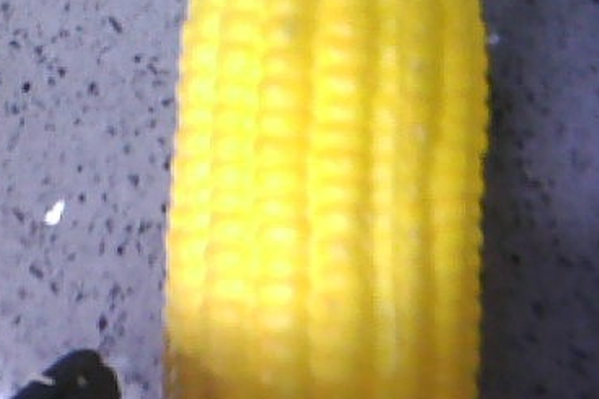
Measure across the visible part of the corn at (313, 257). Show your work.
Physical size ≈ 4.8 cm
Edges: (168, 252), (478, 263)
Apparent size = √((478 - 168)² + (263 - 252)²) = 310 px
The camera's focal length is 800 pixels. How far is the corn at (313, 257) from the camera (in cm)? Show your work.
Distance = focal length × physical size / apparent size = 800 × 4.8 / 310 = 12.4 cm
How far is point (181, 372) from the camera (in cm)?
11.8
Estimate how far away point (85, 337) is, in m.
0.158
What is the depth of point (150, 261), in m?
0.159
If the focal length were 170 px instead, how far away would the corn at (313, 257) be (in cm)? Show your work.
Distance = focal length × physical size / apparent size = 170 × 4.8 / 310 = 2.6 cm
